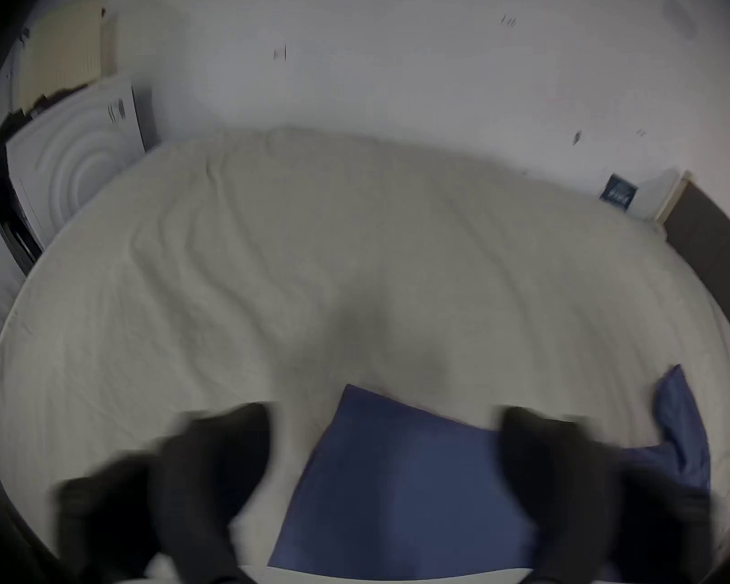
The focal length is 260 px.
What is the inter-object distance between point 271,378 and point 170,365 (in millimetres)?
108

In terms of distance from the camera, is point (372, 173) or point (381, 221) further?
point (372, 173)

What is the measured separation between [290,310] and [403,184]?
329mm

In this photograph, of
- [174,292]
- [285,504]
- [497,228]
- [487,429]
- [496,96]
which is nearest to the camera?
[285,504]

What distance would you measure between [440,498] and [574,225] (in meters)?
0.591

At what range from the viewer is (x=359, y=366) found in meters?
0.216

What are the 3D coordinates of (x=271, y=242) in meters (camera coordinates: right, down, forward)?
(-0.119, -0.062, 0.311)

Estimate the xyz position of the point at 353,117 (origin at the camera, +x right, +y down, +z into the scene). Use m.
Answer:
(-0.044, -0.532, 0.673)

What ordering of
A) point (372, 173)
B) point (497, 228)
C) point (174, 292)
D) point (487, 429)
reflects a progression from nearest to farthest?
point (487, 429) < point (174, 292) < point (497, 228) < point (372, 173)

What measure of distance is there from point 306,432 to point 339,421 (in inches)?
1.08

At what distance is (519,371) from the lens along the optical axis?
0.718 feet

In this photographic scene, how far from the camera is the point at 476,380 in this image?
0.699 feet

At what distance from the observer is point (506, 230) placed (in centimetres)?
38.2

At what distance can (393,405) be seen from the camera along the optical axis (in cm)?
19.3

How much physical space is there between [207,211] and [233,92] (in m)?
0.644

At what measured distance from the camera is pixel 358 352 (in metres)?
0.225

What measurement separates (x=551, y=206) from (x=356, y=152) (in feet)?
1.586

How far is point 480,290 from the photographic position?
0.286 m

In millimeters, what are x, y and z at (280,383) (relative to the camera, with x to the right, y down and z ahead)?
(-72, 76, 201)

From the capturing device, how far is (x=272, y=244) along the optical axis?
30.9 centimetres

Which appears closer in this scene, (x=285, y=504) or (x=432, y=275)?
(x=285, y=504)

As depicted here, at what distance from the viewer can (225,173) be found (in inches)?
17.40

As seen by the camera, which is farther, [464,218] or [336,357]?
[464,218]
